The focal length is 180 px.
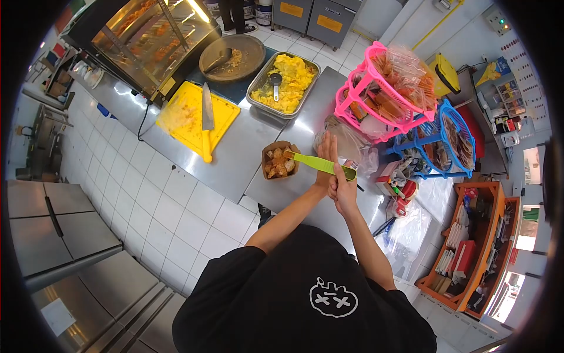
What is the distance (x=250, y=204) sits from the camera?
1520 millimetres

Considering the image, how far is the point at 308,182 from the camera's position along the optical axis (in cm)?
72.4

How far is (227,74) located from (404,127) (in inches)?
28.44

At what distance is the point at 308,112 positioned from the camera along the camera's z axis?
71.3cm

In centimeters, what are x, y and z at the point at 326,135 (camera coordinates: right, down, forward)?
(14.0, -14.2, 53.6)

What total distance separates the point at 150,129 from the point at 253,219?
1.09 meters

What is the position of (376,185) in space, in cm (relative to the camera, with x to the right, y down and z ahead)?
(41.3, 2.1, 70.7)

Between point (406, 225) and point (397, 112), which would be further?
point (406, 225)

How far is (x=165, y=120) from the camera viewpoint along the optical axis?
2.029 feet

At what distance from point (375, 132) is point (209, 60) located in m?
0.76

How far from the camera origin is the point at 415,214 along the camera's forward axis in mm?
688

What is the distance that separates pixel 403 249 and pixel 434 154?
1.528 feet

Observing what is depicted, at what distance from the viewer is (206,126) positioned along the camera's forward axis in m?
0.65

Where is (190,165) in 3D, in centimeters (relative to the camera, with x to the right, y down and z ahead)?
(-37.5, -6.4, 67.5)

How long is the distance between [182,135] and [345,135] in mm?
627

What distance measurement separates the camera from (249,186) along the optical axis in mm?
683

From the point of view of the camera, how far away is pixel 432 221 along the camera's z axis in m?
0.70

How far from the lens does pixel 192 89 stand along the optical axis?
26.40 inches

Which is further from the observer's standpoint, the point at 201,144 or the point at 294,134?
the point at 294,134

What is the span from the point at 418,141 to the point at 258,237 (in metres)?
0.63

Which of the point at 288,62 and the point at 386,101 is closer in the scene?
the point at 386,101
